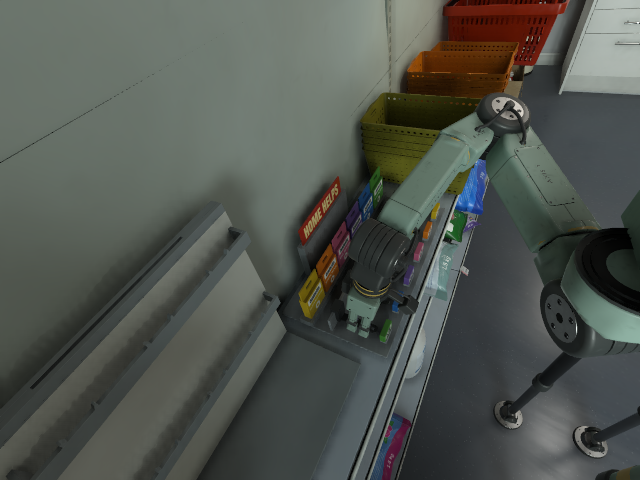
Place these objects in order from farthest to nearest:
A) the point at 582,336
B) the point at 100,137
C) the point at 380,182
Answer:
the point at 380,182, the point at 582,336, the point at 100,137

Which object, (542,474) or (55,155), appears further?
(542,474)

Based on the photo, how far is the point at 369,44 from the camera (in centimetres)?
85.0

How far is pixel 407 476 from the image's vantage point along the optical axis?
3.793 feet

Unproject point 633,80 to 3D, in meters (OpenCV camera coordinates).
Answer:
(2.331, -1.186, 2.414)

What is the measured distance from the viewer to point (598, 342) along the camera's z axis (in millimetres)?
411

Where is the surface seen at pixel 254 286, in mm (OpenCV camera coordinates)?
(-114, 81, 563)

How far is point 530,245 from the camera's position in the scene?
1.731 ft

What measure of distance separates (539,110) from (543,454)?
2429 mm

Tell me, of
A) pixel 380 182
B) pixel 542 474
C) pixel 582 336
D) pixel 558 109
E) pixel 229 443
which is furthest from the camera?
pixel 558 109

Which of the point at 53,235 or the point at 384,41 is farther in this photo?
the point at 384,41

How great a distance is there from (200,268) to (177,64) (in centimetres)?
25.7

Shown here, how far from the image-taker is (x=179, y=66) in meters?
0.400

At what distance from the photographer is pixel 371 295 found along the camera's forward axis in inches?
20.73

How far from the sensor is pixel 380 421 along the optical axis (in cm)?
82.2

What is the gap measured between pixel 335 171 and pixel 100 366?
0.663m

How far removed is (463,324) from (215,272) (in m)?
1.378

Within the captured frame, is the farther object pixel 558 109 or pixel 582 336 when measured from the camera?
pixel 558 109

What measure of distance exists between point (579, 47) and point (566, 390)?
248.4 centimetres

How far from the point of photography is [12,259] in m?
0.304

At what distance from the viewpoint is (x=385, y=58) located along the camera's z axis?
968 millimetres

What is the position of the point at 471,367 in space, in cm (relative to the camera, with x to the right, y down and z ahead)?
(63.6, 53.5, 136.3)

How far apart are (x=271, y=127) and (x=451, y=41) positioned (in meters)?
1.206
